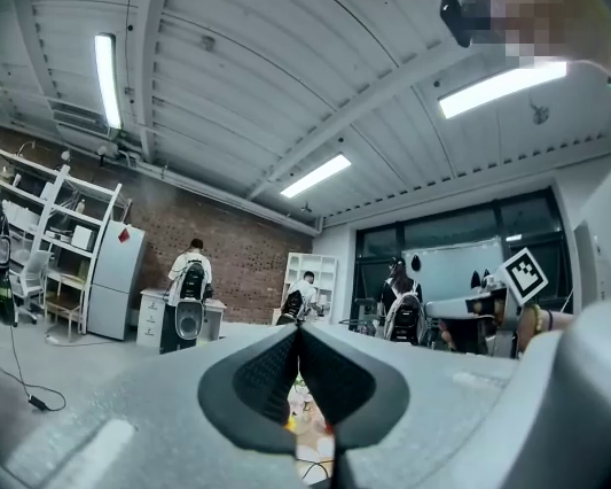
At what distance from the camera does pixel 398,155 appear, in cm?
198.9
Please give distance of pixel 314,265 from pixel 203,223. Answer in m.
2.336
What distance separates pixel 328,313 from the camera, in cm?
327.6
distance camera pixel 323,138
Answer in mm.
1675
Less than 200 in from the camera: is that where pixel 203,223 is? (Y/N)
Y
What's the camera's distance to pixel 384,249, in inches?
133.7
